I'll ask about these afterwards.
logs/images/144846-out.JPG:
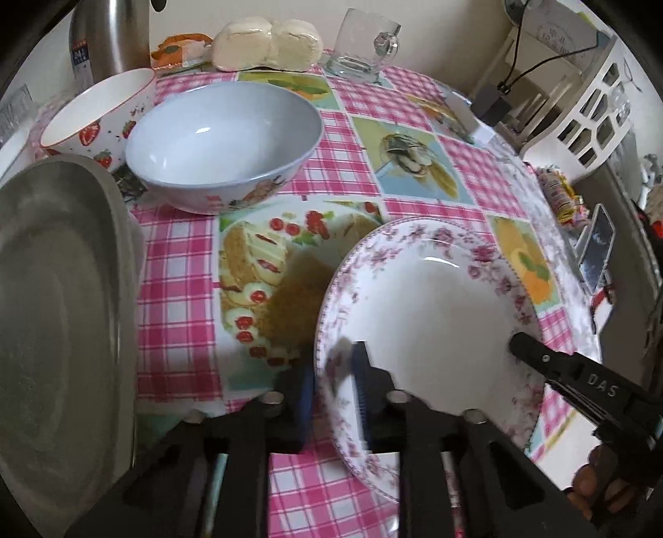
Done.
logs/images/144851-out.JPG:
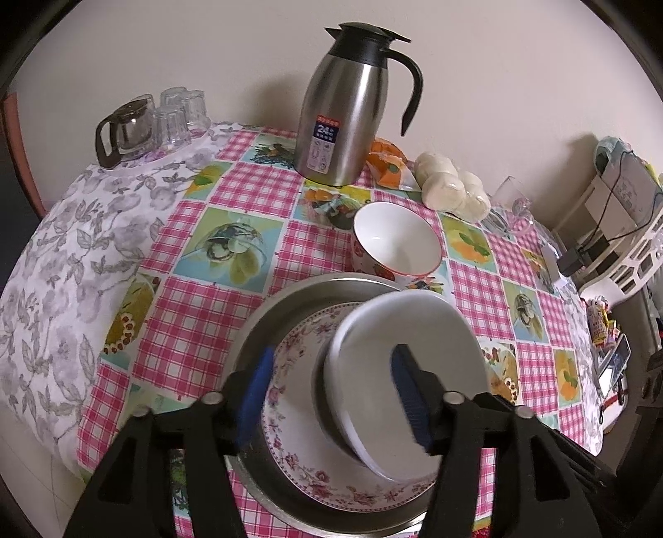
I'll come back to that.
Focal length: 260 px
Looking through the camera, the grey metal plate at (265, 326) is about 7.4 inches away.
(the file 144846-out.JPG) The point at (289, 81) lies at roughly 9.2 inches from the camera.
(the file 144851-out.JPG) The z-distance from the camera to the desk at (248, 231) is 12.3 inches.
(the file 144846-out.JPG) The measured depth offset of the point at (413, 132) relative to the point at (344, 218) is 3.1 inches.
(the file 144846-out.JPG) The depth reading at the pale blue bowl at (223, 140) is 5.8 inches.
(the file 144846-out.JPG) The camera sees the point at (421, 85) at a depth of 13.8 inches.
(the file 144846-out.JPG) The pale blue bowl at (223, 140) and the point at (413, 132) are 8.5 inches apart.
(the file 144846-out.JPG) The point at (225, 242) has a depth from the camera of 5.6 inches.
